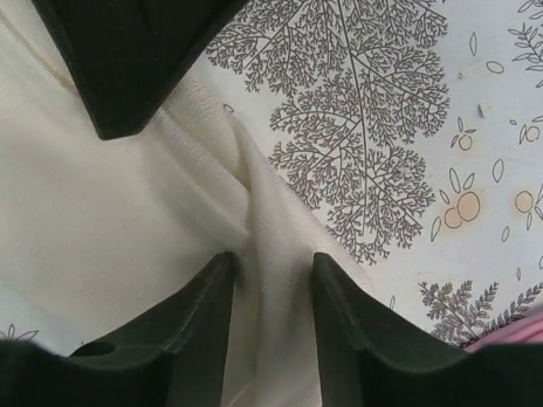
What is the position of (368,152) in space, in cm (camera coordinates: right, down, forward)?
(3.5, -1.8, 16.5)

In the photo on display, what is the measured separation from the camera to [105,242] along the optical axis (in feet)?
0.499

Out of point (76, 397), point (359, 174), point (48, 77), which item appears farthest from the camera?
point (359, 174)

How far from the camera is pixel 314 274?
0.133 meters

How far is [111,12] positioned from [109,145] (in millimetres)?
49

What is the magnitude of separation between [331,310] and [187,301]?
31mm

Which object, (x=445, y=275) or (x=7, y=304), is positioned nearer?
(x=7, y=304)

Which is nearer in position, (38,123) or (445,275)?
(38,123)

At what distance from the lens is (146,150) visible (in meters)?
0.147

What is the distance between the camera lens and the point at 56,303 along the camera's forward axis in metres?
0.155

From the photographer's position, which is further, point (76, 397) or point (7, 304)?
point (7, 304)

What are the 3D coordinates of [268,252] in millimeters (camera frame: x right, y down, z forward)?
(-1, 16, 151)

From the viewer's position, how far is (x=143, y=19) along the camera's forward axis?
4.29 inches

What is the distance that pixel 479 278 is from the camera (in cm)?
18.0

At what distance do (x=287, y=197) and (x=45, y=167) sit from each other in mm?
78

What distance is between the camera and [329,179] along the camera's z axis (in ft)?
0.540

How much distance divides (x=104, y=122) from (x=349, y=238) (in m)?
0.092

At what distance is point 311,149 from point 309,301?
2.09 inches

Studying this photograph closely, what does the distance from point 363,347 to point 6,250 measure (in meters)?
0.126

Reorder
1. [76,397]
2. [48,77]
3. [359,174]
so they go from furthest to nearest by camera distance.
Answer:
[359,174]
[48,77]
[76,397]

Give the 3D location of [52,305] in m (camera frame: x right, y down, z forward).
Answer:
(-0.074, 0.035, 0.155)

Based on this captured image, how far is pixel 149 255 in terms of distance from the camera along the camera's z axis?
0.156 metres

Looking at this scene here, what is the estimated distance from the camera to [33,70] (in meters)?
0.137
